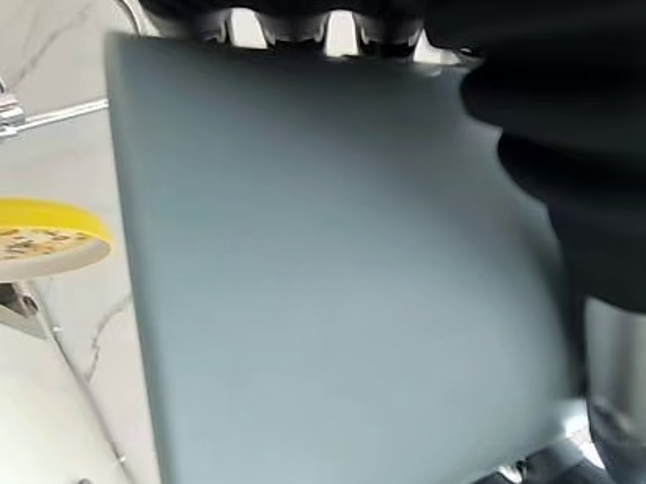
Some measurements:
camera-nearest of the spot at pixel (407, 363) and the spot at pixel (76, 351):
The spot at pixel (407, 363).
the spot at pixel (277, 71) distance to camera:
0.088 meters.
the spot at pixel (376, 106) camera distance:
0.088 meters.
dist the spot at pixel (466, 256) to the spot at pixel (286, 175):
0.034 meters.
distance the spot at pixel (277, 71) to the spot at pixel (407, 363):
0.055 meters.
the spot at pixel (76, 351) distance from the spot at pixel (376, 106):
0.823 meters.
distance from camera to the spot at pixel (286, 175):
0.081 meters.
